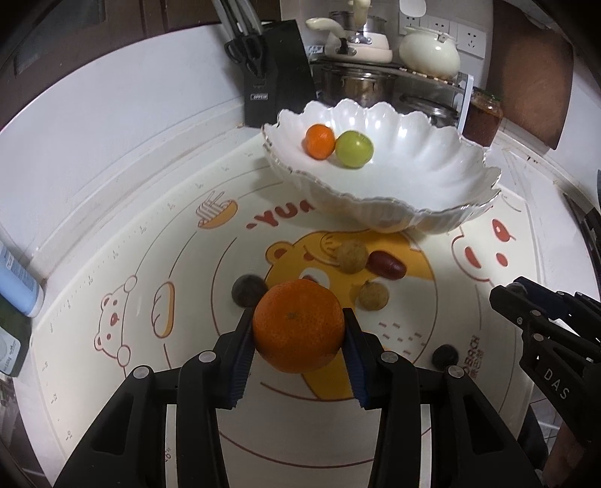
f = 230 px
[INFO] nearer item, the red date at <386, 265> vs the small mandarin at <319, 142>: the red date
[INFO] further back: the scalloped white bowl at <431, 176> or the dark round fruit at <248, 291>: the scalloped white bowl
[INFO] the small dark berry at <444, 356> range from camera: 128 mm
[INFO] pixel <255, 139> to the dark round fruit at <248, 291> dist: 308 mm
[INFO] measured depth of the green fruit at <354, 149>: 249 mm
